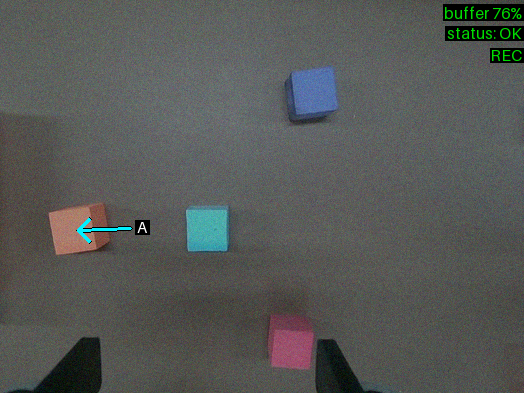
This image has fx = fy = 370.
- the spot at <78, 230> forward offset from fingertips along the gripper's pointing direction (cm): 36
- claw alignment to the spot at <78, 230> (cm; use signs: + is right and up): (-21, +0)
